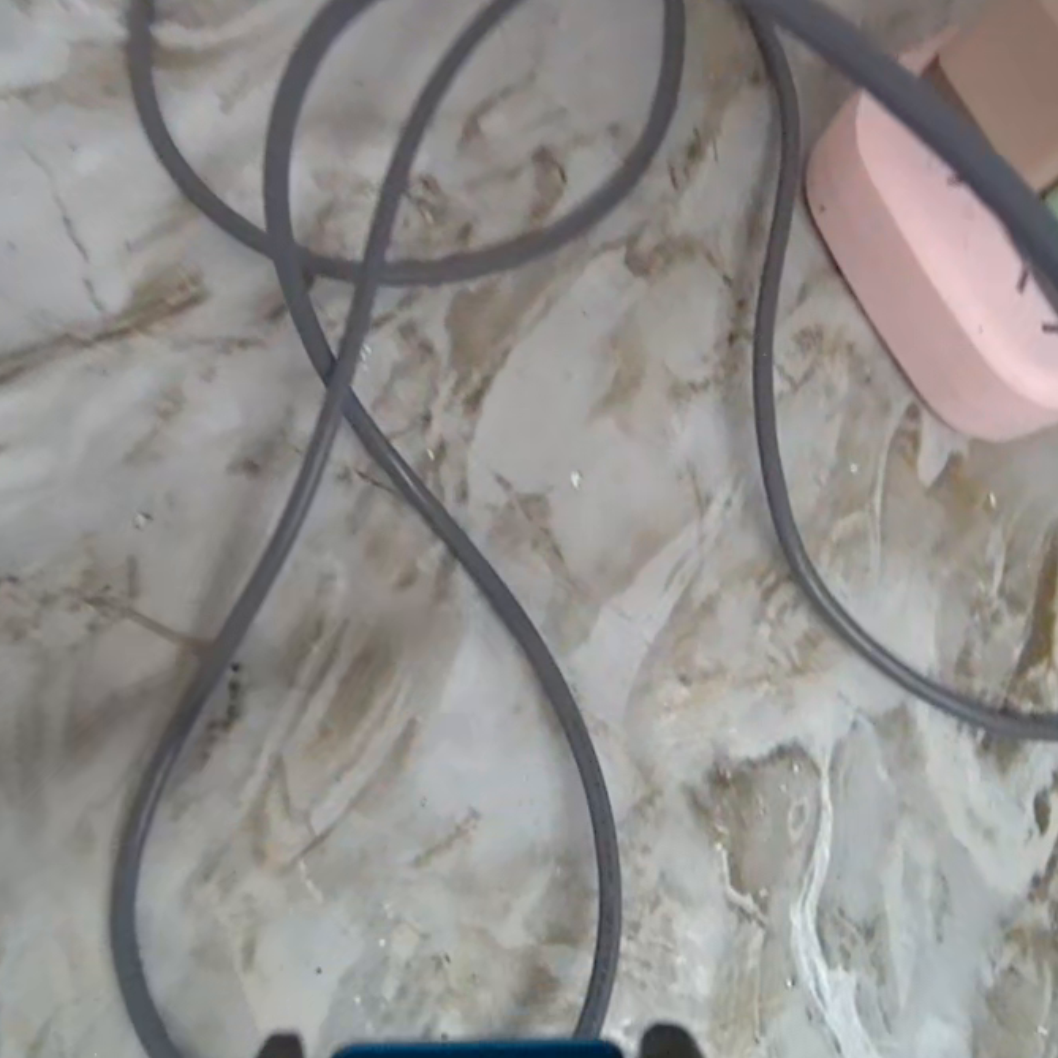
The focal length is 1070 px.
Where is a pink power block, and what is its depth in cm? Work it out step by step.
Pixel: (959, 310)
Edges: (832, 121), (1040, 427)
Size in pixels = √((1040 − 832)² + (427 − 121)²) = 370 px
Real size ≈ 8.9 cm
Distance from the camera = focal length × real size / size in pixels = 1070 × 8.9 / 370 = 25.7 cm
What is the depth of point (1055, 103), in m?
0.24
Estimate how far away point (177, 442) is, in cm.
24.6
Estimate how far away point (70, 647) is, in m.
0.23
